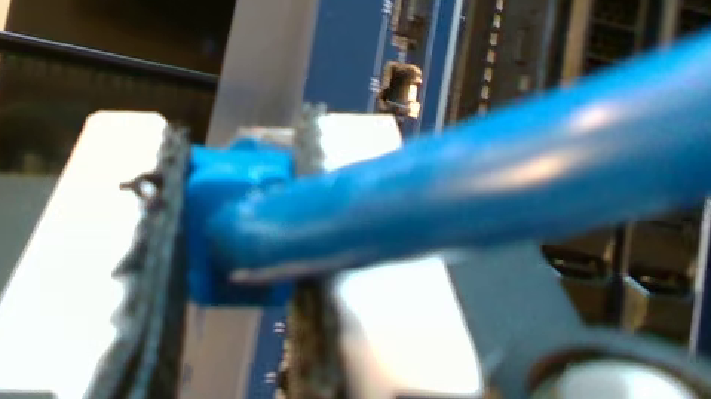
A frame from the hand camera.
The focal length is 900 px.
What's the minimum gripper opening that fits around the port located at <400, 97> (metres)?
About 0.012 metres.

